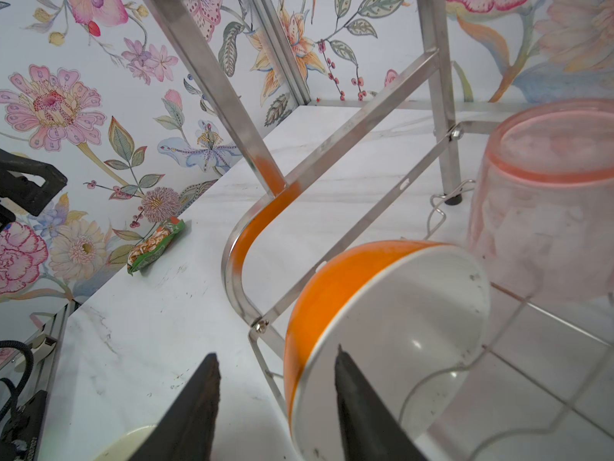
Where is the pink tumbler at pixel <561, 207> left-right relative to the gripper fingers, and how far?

13.3 centimetres right.

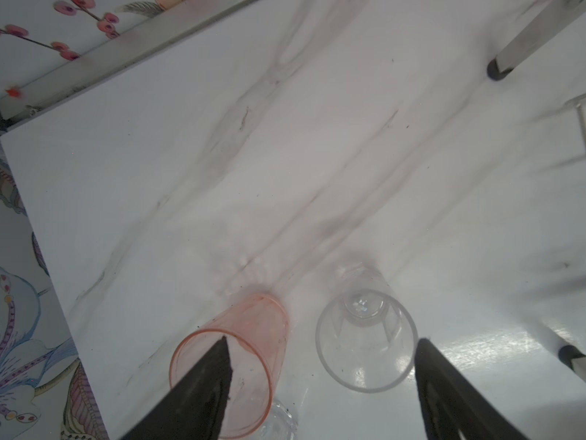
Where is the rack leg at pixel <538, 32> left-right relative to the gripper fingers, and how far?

12.7 centimetres right.

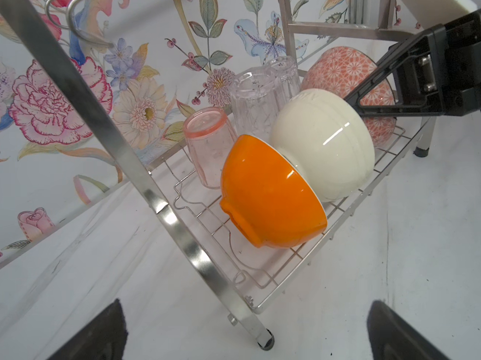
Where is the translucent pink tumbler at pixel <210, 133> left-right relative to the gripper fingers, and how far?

3.9 centimetres left.

